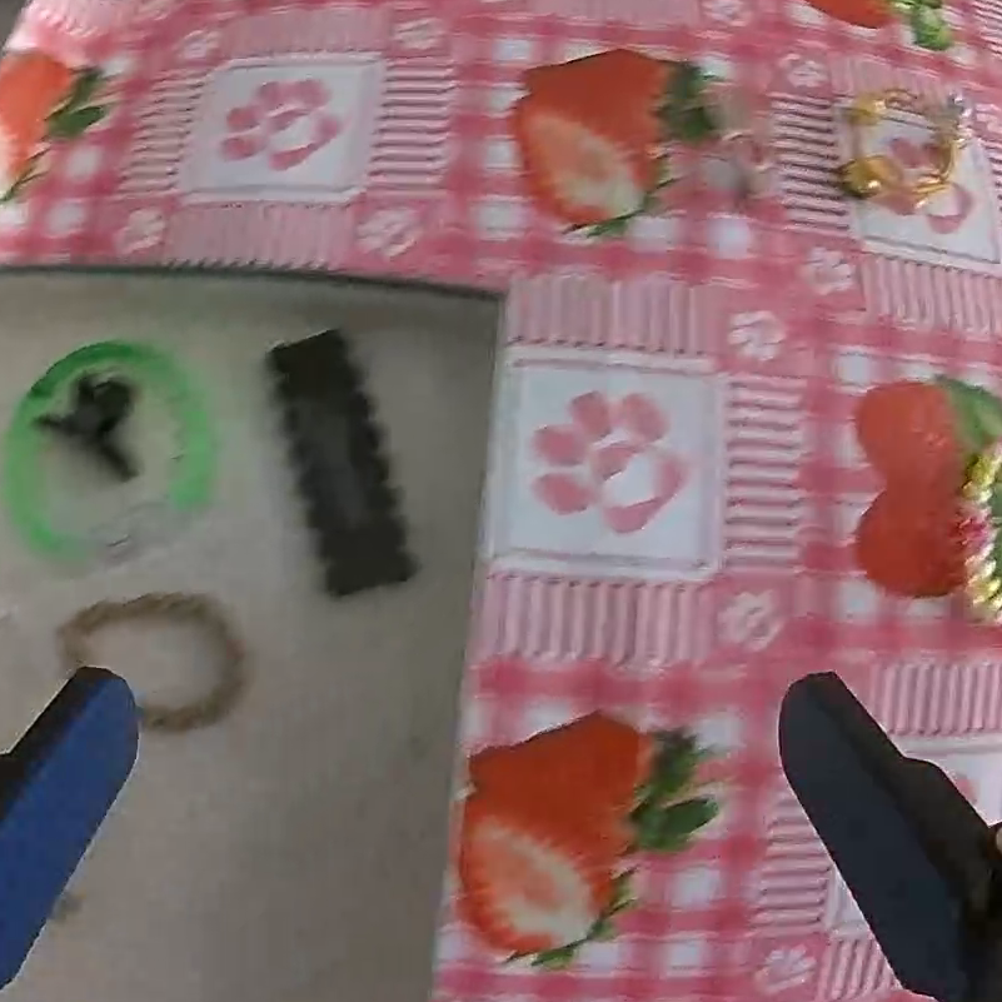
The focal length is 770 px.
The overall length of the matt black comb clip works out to 81 mm.
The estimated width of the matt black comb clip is 31 mm.
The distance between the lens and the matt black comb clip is 234 mm.
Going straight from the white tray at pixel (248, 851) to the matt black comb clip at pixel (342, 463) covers 128 mm.
